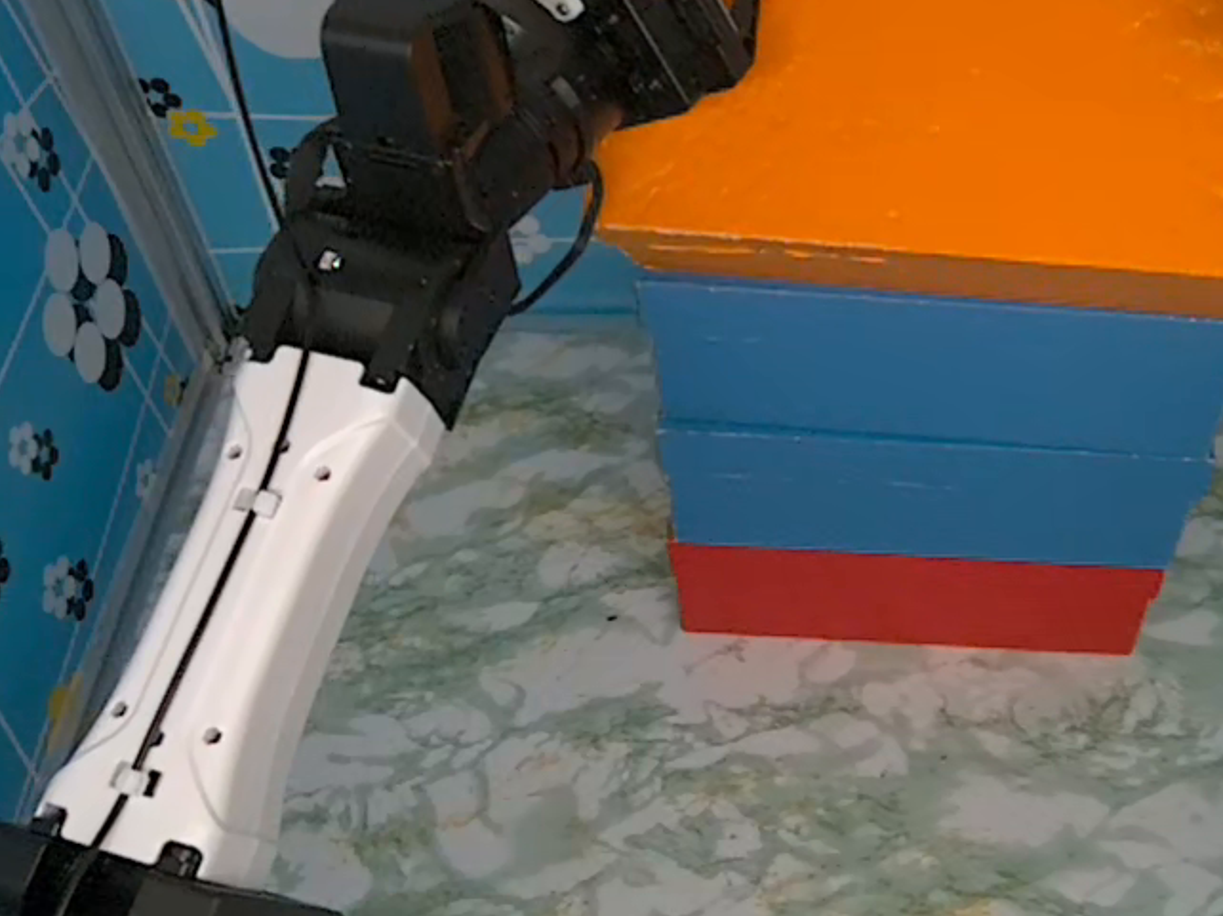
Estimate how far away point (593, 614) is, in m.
1.048
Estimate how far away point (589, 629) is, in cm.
103.7
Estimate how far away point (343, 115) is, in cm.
50.8
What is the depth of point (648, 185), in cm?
65.4
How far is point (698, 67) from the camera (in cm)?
60.6
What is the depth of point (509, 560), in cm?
107.8
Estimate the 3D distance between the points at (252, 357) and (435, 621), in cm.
57.1
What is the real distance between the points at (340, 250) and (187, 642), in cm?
14.9
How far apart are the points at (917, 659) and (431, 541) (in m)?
0.389
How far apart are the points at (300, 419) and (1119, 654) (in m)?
0.684
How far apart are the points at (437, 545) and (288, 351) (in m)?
0.611
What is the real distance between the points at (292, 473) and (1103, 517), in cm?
55.3
